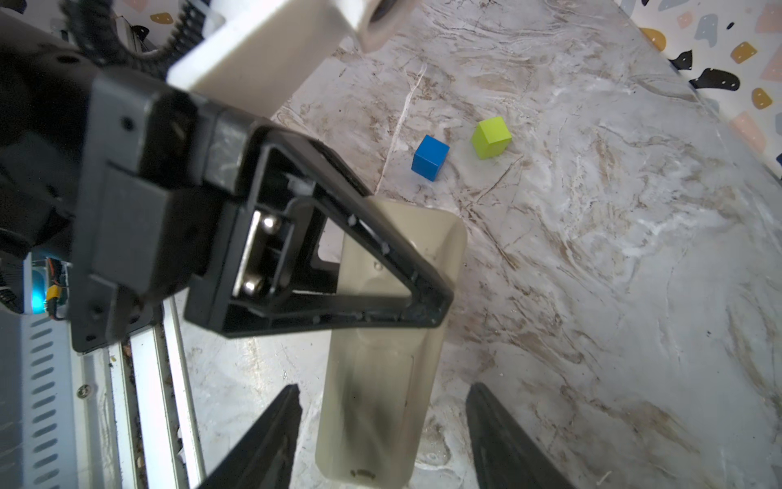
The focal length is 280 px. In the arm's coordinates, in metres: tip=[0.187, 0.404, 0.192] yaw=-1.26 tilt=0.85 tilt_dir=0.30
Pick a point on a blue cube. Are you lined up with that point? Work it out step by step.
Blue cube: pixel (433, 150)
Where the gripper would land if it went straight down: (380, 391)
Gap right in the image ≈ 0.058 m
Gap up in the image ≈ 0.211 m
Image right, in the arm's axes = (cos(yaw), sin(yaw)) = (cos(-1.26), sin(-1.26)) = (0.306, -0.952)
Image up, in the arm's axes = (-sin(yaw), cos(yaw)) = (0.952, 0.306)
Move = gap right × image right + gap up × image up = 0.058 × (0.306, -0.952) + 0.211 × (0.952, 0.306) = (0.219, 0.009) m
Goal = tip + move = (0.187, 0.404) + (0.219, 0.009) = (0.406, 0.413) m
Length of the move = √(0.219² + 0.009²) = 0.219 m
Lined up (within 0.02 m)? 0.219 ≥ 0.02, so no
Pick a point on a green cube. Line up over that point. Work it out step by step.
Green cube: pixel (490, 139)
Where the gripper would land if it went straight down: (380, 391)
Gap right in the image ≈ 0.124 m
Gap up in the image ≈ 0.227 m
Image right, in the arm's axes = (cos(yaw), sin(yaw)) = (cos(-1.26), sin(-1.26)) = (0.306, -0.952)
Image up, in the arm's axes = (-sin(yaw), cos(yaw)) = (0.952, 0.306)
Move = gap right × image right + gap up × image up = 0.124 × (0.306, -0.952) + 0.227 × (0.952, 0.306) = (0.254, -0.049) m
Goal = tip + move = (0.187, 0.404) + (0.254, -0.049) = (0.441, 0.355) m
Length of the move = √(0.254² + (-0.049)²) = 0.259 m
Lined up before the move (within 0.02 m)? 0.259 ≥ 0.02, so no
